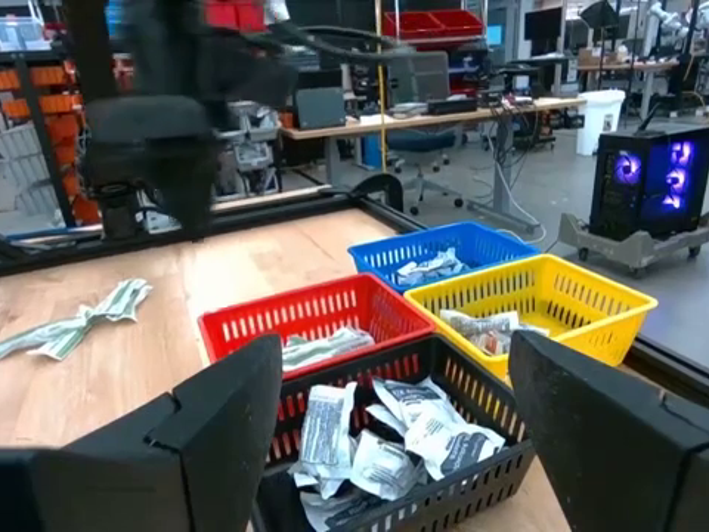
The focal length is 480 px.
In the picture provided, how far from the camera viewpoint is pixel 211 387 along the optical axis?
0.07 metres

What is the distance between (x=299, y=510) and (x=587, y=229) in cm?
251.5

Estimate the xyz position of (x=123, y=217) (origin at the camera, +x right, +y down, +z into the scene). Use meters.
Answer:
(-0.330, -0.068, 0.679)

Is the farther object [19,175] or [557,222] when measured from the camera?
[557,222]

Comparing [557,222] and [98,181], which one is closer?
[98,181]

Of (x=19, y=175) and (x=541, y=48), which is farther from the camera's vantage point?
(x=541, y=48)

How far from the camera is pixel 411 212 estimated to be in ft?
11.35

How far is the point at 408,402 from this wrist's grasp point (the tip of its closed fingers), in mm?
200

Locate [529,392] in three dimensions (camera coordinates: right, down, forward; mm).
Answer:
(35, 25, 96)

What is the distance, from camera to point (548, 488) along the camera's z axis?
0.895 feet

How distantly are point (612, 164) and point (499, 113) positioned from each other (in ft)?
2.11

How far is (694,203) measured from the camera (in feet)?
7.88

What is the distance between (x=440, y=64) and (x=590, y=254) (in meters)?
1.84

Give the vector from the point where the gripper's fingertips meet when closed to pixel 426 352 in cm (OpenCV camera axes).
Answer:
(4.0, 3.9, 21.8)

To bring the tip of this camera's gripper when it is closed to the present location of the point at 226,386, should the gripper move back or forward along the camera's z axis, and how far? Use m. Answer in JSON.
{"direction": "back", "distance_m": 0.033}

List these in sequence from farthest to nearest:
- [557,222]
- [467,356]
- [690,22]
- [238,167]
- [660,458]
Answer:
[690,22], [557,222], [238,167], [467,356], [660,458]

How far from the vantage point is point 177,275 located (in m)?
0.60

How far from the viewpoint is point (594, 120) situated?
4164mm

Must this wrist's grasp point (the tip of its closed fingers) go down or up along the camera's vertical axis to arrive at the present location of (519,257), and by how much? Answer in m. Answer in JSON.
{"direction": "up", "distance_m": 0.027}

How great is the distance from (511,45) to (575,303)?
5.16 metres

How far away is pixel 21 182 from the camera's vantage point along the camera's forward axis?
244.9 cm

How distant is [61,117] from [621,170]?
2.74 meters

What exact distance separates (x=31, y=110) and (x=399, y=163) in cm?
256.6

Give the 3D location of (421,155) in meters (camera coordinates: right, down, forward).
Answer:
(0.566, -0.925, 4.066)

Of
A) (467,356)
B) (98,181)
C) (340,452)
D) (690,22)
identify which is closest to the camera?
(340,452)

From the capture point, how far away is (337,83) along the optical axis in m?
2.34

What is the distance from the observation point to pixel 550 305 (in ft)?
1.40
